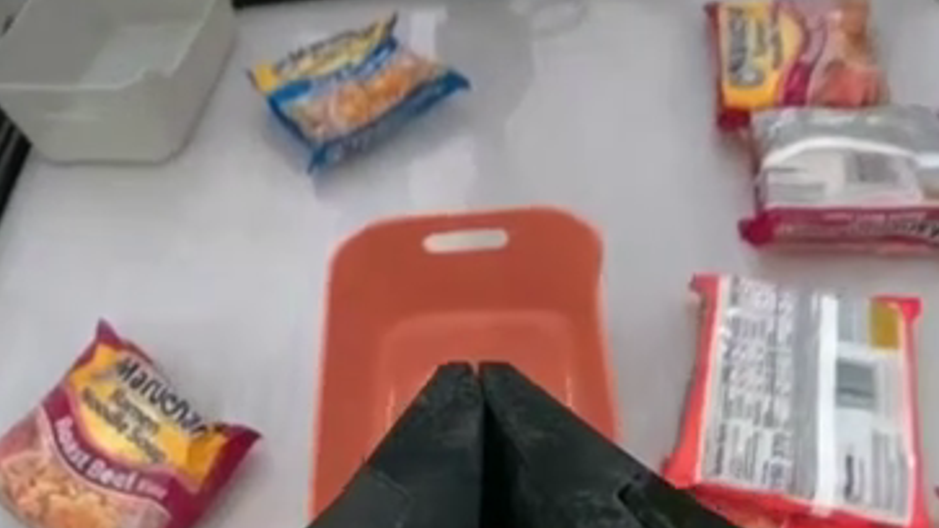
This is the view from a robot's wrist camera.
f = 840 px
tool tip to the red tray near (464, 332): 39.2 centimetres.
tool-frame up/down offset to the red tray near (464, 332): 15.7 centimetres down.
